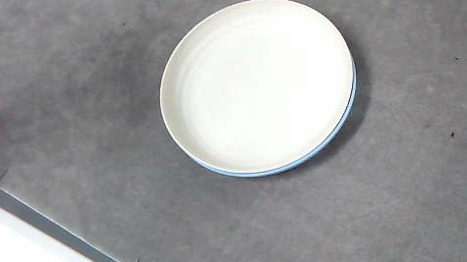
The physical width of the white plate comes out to 0.200 m.
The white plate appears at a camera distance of 0.478 m.
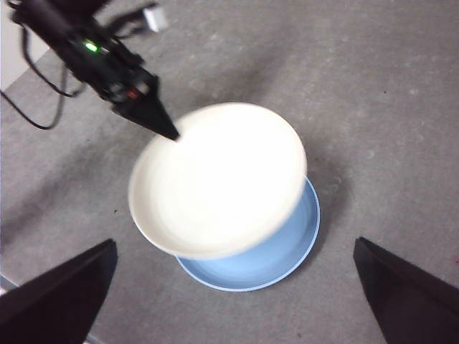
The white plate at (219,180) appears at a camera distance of 0.379 m.
